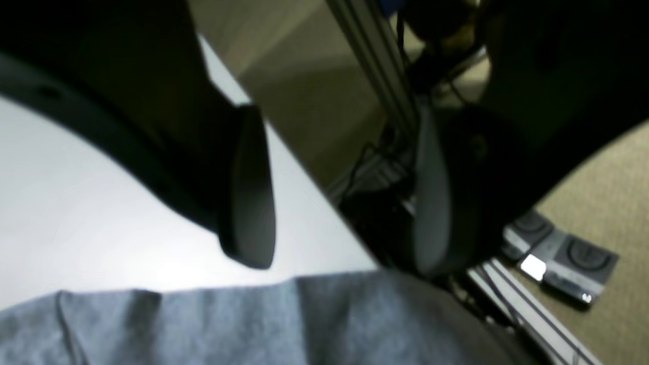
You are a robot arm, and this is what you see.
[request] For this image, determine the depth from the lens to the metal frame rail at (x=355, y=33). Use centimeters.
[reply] Roughly 73.6 cm.
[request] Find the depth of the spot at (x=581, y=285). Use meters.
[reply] It's 0.696 m away.
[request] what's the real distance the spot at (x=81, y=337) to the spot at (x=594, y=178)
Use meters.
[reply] 0.907 m or so.
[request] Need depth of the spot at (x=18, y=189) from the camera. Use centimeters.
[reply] I'd say 26.1 cm.
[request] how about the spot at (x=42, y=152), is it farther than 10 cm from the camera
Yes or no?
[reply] yes
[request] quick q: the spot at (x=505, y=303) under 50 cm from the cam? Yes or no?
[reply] no
